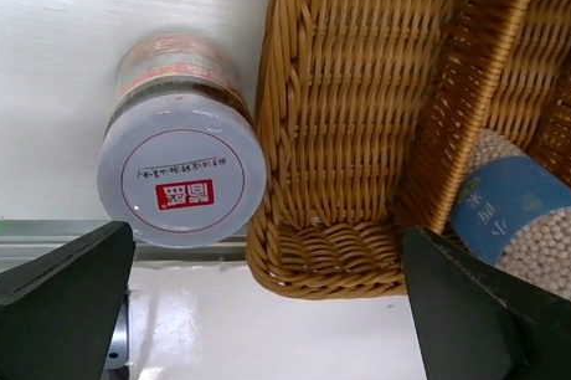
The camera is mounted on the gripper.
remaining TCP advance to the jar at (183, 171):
1.3 inches
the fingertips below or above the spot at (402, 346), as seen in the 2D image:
Above
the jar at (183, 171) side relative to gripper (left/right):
Left
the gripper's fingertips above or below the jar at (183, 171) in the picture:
Below
